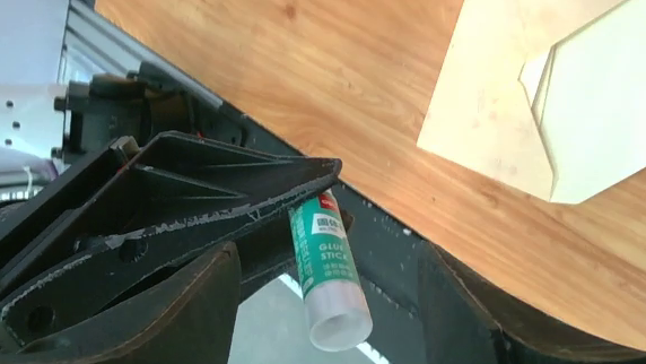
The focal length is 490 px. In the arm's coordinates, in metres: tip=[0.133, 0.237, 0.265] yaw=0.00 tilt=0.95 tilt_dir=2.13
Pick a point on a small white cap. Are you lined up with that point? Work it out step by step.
Small white cap: pixel (337, 306)
Where the gripper would land if lowered vertically: (337, 245)
Gap right in the image ≈ 0.010 m
Gap up in the image ≈ -0.016 m
Image right, in the arm's axes = (cos(yaw), sin(yaw)) = (cos(0.00), sin(0.00)) = (1.000, 0.000)
Image up, in the arm's axes = (-sin(yaw), cos(yaw)) = (0.000, 1.000)
Move = gap right × image right + gap up × image up = 0.010 × (1.000, 0.000) + (-0.016) × (0.000, 1.000) = (0.010, -0.016) m
New position = tip + move = (0.133, 0.237) + (0.010, -0.016) = (0.143, 0.221) m
Distance to move = √(0.010² + (-0.016)²) = 0.019 m
Lined up (within 0.02 m)? 0.019 < 0.02, so yes
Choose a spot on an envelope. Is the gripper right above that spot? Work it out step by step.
Envelope: pixel (573, 92)
Where the gripper would land if lowered vertically: (337, 245)
Gap right in the image ≈ 0.025 m
Gap up in the image ≈ 0.065 m
Image right, in the arm's axes = (cos(yaw), sin(yaw)) = (cos(0.00), sin(0.00)) = (1.000, 0.000)
Image up, in the arm's axes = (-sin(yaw), cos(yaw)) = (0.000, 1.000)
Move = gap right × image right + gap up × image up = 0.025 × (1.000, 0.000) + 0.065 × (0.000, 1.000) = (0.025, 0.065) m
New position = tip + move = (0.133, 0.237) + (0.025, 0.065) = (0.158, 0.302) m
Distance to move = √(0.025² + 0.065²) = 0.070 m
Lined up (within 0.02 m)? 0.070 ≥ 0.02, so no
